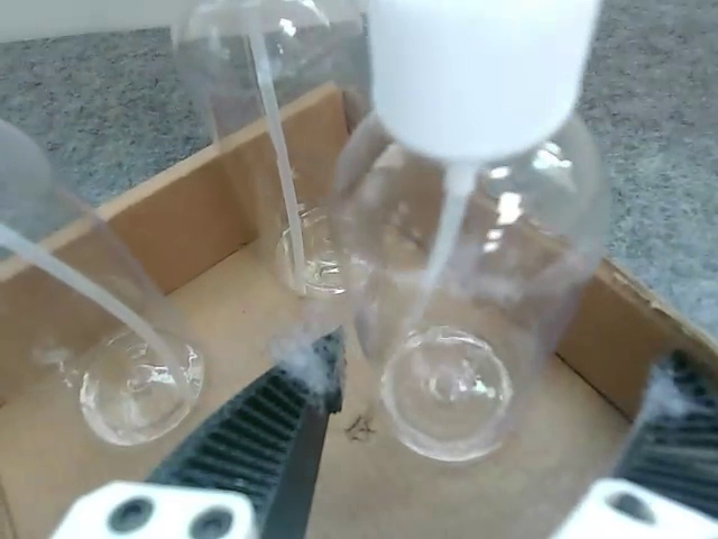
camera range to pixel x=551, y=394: 0.137 m
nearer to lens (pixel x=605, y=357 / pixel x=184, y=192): pixel x=605, y=357
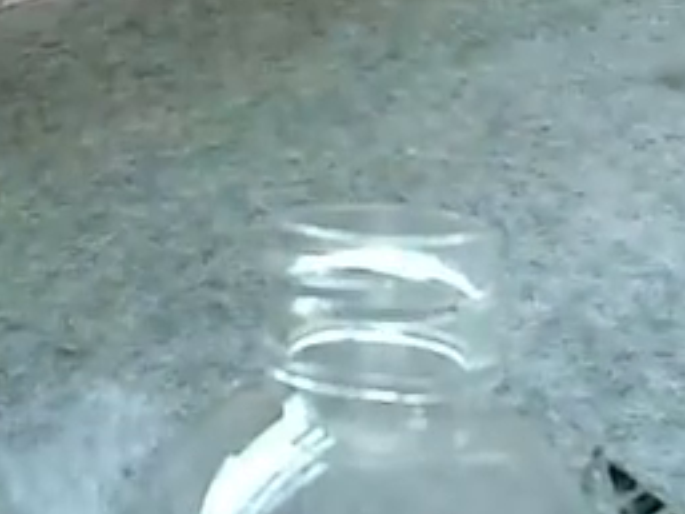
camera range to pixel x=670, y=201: 0.361 m
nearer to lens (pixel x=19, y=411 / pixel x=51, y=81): pixel x=19, y=411
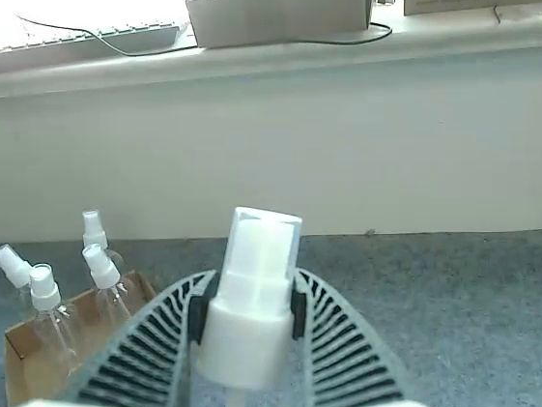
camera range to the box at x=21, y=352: 0.482 m
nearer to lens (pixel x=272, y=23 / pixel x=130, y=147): pixel x=272, y=23
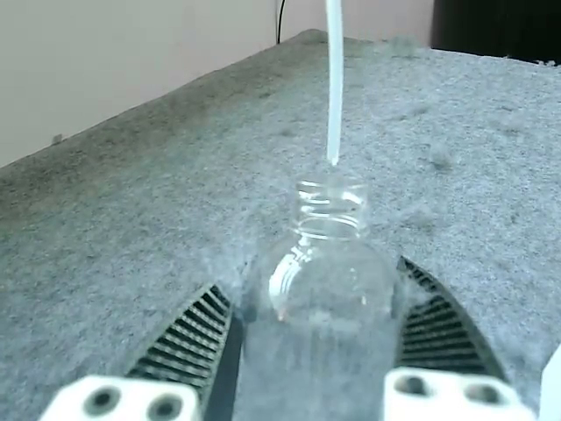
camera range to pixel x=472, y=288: 0.249 m
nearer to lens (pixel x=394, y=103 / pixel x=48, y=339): pixel x=48, y=339
